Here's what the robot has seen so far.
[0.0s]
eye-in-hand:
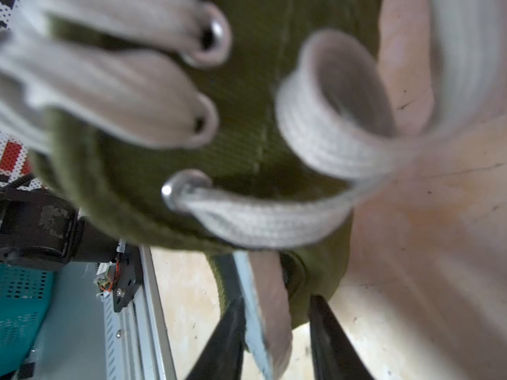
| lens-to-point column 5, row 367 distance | 62.8 cm |
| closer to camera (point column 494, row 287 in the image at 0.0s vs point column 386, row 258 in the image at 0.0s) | point column 494, row 287 in the image at 0.0s |
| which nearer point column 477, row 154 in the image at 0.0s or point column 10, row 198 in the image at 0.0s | point column 477, row 154 in the image at 0.0s |
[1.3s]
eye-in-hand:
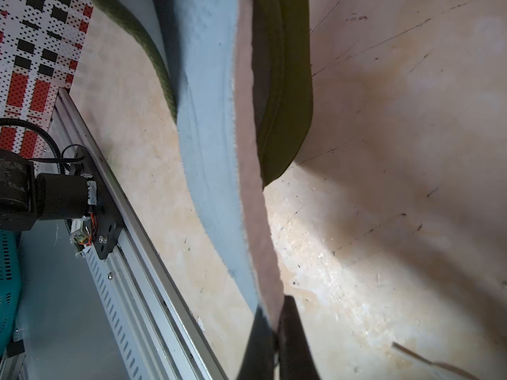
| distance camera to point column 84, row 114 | 47.1 cm |
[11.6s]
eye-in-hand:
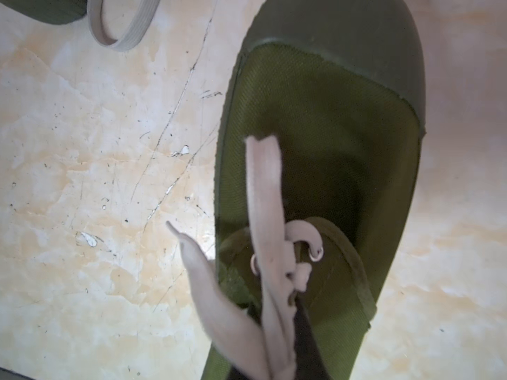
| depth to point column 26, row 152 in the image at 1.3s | 59.9 cm |
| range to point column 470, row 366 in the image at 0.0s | 10.2 cm |
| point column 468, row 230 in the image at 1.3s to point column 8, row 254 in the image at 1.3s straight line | 88.7 cm |
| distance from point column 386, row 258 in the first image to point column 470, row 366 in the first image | 5.5 cm |
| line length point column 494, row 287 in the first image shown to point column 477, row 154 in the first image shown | 6.3 cm |
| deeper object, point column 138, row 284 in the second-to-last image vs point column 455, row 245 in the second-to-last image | point column 138, row 284 in the second-to-last image |
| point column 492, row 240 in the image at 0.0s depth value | 10.5 cm |
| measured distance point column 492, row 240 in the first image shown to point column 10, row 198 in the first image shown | 45.0 cm |
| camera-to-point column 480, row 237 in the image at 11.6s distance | 15.3 cm |
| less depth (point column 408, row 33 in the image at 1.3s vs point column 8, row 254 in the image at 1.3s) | point column 408, row 33 in the image at 1.3s |
